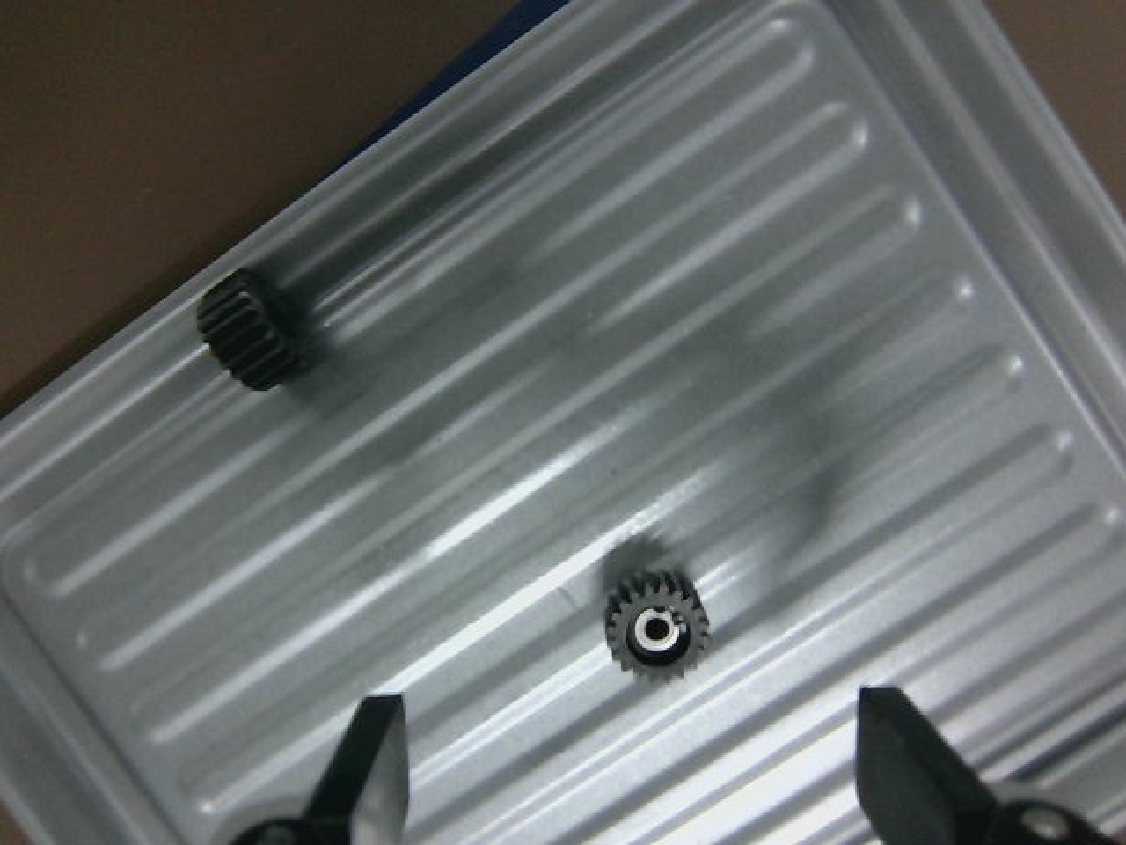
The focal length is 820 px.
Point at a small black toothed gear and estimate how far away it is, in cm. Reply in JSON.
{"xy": [658, 638], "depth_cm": 17.4}
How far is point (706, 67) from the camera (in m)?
0.17
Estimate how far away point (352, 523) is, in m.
0.18
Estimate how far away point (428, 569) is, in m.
0.18
